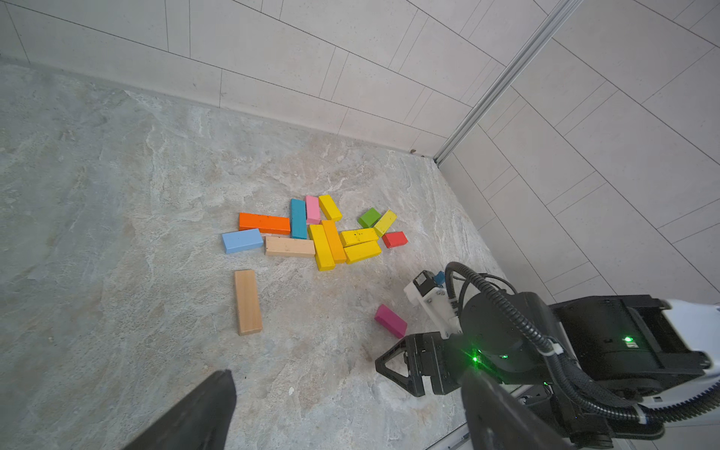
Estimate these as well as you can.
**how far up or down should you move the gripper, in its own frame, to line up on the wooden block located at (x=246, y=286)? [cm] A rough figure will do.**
Shift 14cm down.

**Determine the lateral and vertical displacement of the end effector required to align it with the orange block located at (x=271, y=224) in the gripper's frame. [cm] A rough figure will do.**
It's 14cm left and 10cm down.

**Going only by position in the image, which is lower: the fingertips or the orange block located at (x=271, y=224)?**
The fingertips are lower in the image.

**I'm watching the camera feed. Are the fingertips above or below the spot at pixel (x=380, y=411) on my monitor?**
The fingertips appear above the spot at pixel (x=380, y=411) in the shot.

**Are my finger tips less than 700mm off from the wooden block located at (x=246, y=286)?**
Yes

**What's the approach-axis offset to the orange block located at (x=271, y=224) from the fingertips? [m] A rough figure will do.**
That'd be 0.35m.

